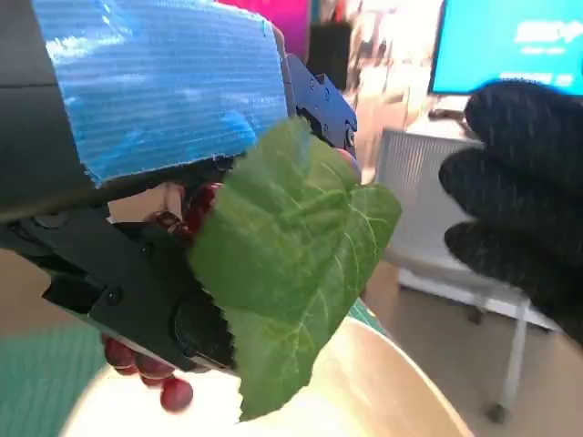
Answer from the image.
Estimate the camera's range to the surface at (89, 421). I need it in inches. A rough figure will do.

9

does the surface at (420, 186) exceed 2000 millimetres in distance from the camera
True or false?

False

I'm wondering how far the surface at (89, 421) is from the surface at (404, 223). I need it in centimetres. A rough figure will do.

95

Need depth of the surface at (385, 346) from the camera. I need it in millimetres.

289

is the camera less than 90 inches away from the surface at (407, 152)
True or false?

True

